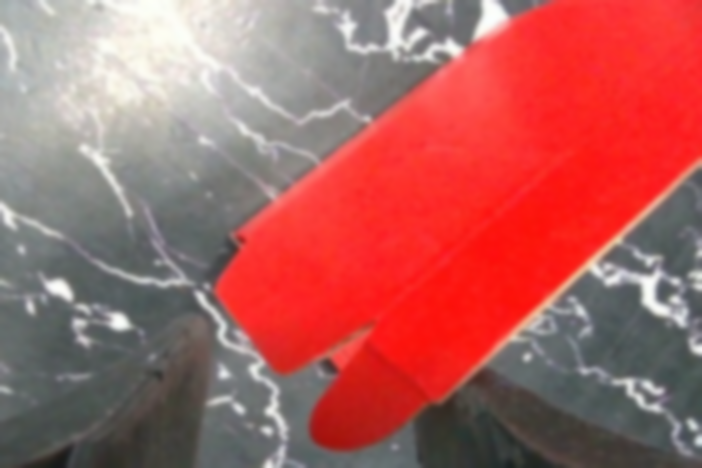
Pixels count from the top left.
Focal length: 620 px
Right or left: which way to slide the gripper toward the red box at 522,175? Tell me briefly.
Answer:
The answer is right.
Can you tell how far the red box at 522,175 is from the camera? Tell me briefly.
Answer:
Looks like 12.8 cm.
